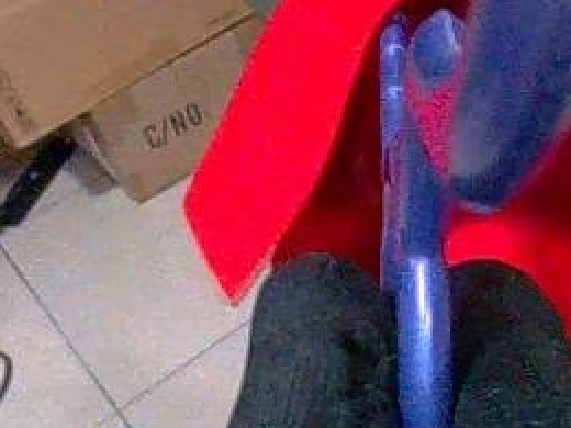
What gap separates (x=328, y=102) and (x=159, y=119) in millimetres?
1244

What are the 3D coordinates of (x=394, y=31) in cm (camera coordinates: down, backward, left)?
(-2.5, -12.5, -1.5)

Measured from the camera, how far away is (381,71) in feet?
0.421

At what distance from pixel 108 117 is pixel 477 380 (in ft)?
4.217

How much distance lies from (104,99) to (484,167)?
1.285 m

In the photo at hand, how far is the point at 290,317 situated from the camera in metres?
0.077

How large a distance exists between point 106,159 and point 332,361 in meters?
1.331

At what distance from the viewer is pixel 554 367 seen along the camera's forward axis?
7.0 cm

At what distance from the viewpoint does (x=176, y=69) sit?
52.66 inches

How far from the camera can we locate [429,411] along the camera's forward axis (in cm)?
7.0

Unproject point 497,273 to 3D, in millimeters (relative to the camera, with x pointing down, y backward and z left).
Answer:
(6, -85, -21)

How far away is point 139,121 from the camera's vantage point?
4.410 feet

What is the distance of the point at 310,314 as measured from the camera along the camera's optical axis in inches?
3.00

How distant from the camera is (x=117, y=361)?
117.0cm
